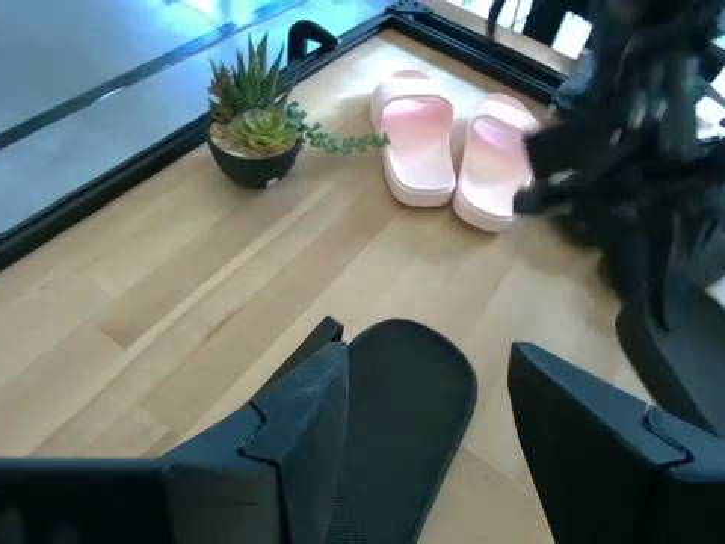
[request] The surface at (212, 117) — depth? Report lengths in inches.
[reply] 21.6 inches
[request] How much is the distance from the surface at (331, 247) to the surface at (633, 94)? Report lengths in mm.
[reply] 324 millimetres
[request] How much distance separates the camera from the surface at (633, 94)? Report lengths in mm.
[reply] 282 millimetres
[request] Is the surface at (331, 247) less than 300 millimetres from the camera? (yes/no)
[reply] no
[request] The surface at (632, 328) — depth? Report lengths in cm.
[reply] 30.2 centimetres
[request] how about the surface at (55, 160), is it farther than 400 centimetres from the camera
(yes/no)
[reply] no
